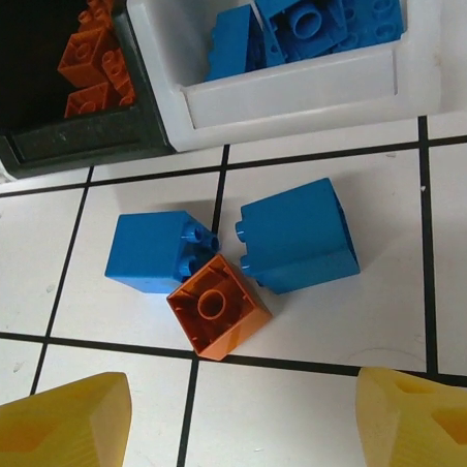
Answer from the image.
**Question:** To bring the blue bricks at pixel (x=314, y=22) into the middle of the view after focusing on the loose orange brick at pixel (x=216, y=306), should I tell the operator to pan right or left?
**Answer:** Right

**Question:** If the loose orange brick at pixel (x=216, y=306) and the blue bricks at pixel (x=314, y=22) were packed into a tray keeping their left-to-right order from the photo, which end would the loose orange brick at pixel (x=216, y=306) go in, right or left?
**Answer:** Left

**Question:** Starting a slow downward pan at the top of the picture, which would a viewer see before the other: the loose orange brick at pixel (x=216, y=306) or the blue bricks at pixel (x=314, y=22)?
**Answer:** The blue bricks

